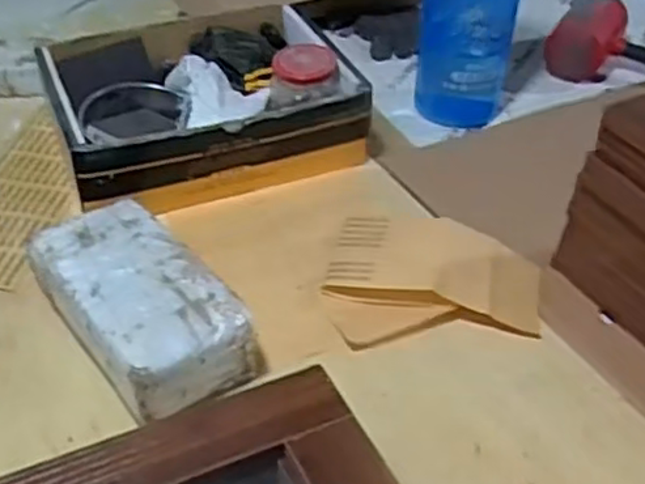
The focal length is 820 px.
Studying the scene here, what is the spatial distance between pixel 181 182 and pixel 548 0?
2.467ft

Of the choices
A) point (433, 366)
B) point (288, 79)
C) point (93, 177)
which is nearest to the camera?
point (433, 366)

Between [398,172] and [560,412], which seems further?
[398,172]

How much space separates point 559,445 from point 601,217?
0.20m

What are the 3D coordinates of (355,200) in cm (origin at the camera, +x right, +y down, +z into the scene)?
(3.2, -4.1, 81.3)

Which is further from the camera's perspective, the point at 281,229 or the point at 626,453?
the point at 281,229

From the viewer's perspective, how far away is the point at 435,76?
0.95 metres

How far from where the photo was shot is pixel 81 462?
44.4cm

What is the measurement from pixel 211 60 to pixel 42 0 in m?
0.46

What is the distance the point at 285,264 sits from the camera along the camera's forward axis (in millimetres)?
744

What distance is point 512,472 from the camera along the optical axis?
58.4cm

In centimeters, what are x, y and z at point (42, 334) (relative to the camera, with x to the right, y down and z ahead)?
(-23.5, 7.7, 67.6)

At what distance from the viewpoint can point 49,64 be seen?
83.1cm

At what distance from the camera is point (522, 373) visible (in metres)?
0.66

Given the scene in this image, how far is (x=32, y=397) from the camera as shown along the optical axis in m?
0.64

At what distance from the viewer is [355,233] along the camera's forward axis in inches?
30.54

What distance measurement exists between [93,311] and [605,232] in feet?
1.41

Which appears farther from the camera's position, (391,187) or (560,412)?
(391,187)

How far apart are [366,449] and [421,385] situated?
0.659 feet

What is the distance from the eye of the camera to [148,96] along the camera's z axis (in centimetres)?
83.0

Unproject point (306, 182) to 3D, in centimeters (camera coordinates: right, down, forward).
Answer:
(-1.6, -6.1, 83.6)

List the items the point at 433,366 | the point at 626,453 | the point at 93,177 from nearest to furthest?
the point at 626,453 → the point at 433,366 → the point at 93,177

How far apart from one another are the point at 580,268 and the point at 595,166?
0.11m
